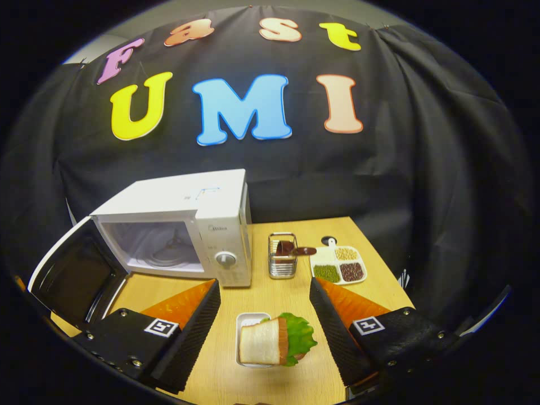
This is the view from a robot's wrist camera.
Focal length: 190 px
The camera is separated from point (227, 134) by sixty centimetres.
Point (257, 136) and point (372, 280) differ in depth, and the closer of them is point (372, 280).
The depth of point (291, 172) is sixty-eight centimetres.
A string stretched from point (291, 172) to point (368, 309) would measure sixty-three centimetres.
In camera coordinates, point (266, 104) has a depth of fifty-seven centimetres.
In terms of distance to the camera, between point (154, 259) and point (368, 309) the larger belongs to point (154, 259).
